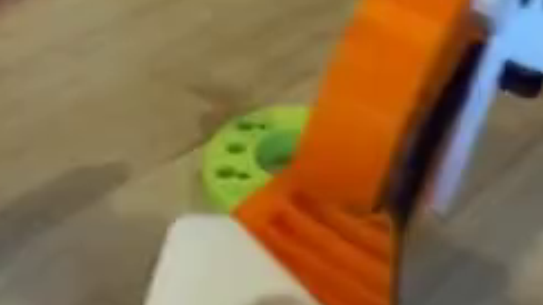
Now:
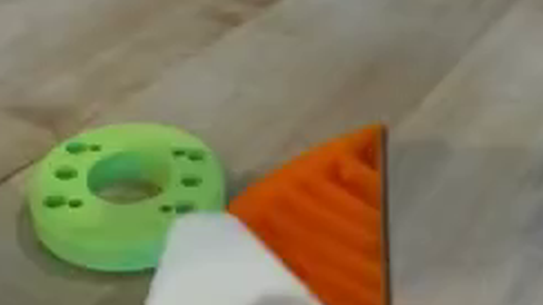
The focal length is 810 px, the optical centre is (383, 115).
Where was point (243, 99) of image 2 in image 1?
hidden
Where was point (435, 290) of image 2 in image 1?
out of view
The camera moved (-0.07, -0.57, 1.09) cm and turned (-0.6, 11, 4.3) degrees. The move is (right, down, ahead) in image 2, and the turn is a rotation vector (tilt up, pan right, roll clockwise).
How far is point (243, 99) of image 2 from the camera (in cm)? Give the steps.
Same point in image 1: hidden, so can't triangulate
Estimated depth ≈ 47.8 cm
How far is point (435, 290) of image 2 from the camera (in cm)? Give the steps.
Same point in image 1: out of view, so can't triangulate
Estimated depth ≈ 37.7 cm
